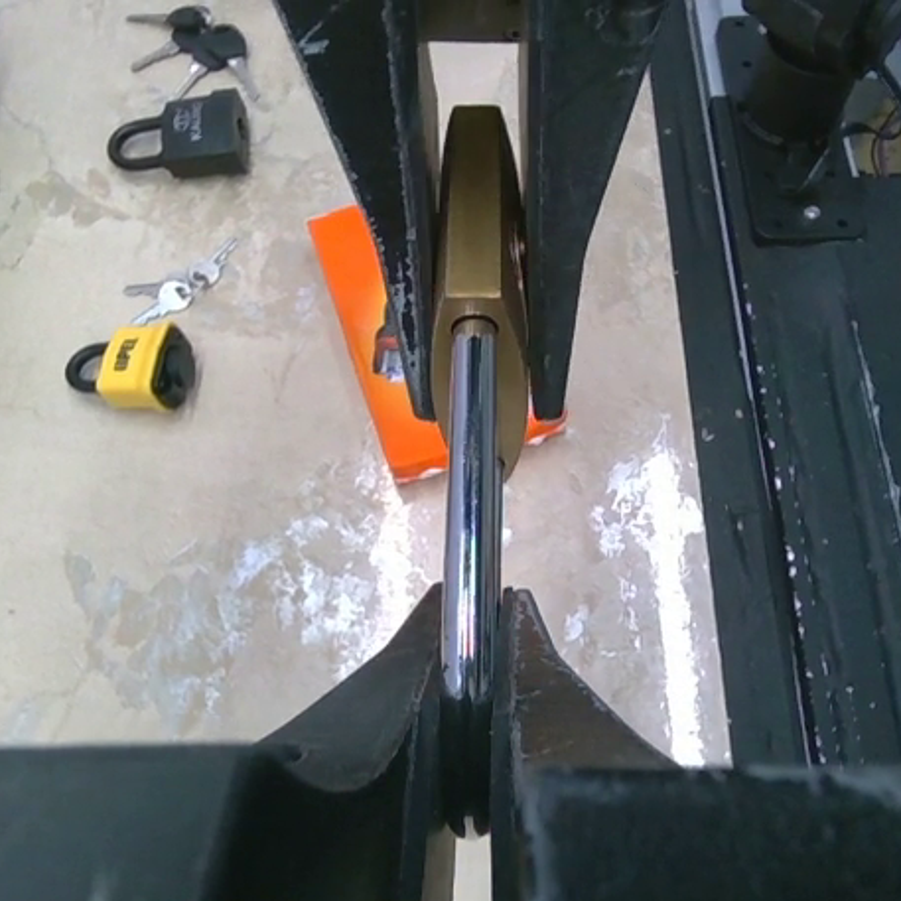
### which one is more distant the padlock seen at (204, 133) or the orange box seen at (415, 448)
padlock

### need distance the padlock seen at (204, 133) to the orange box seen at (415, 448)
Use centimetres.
26.1

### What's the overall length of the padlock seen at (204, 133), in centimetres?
9.1

